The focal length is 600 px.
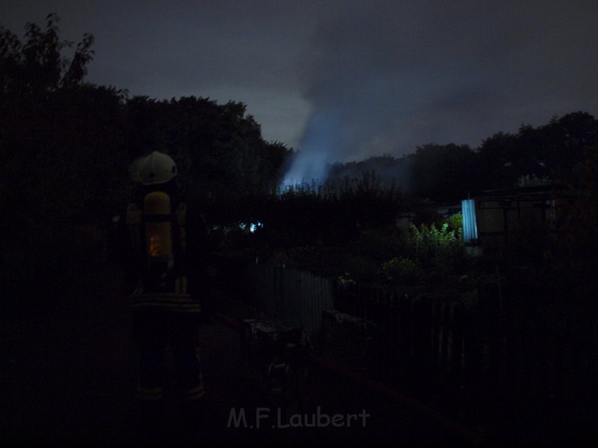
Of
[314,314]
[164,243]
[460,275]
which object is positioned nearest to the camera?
[164,243]

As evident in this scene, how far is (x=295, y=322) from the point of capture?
10.5 metres

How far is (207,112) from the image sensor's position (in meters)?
42.3

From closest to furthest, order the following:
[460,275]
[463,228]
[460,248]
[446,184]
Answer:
[460,275]
[460,248]
[463,228]
[446,184]

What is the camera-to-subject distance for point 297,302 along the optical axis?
33.8 feet

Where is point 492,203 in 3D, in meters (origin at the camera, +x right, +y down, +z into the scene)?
(7.05, -0.75, 21.88)

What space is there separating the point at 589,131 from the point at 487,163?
9.87 m

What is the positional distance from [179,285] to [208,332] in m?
5.07

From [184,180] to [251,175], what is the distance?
4725mm

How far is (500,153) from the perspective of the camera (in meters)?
59.1

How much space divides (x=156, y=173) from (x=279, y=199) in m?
17.8

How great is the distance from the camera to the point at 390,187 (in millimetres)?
22578

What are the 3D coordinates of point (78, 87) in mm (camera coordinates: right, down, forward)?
(-5420, -3358, 14758)

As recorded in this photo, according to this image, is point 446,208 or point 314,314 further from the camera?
point 446,208

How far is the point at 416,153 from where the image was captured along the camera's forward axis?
64.6 metres

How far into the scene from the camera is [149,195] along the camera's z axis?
4.65 metres

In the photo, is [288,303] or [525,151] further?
[525,151]

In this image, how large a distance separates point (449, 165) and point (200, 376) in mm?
55667

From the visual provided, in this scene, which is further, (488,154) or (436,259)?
(488,154)

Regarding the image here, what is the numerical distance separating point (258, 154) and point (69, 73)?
30.9 metres

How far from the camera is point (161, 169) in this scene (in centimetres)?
474

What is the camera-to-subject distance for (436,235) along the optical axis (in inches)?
684

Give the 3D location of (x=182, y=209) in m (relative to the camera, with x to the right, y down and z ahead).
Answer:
(-0.92, -0.12, 4.74)
